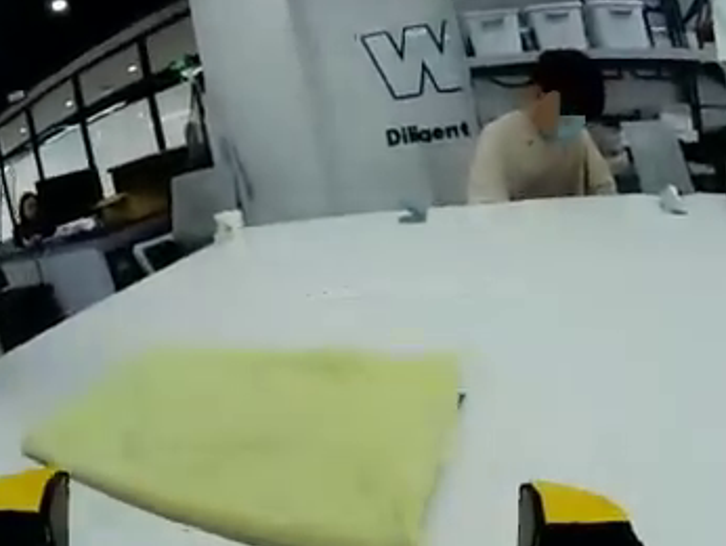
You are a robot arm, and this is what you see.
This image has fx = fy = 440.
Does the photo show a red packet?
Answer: no
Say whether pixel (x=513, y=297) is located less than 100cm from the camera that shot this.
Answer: yes
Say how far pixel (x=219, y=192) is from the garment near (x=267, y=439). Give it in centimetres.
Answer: 237.3cm
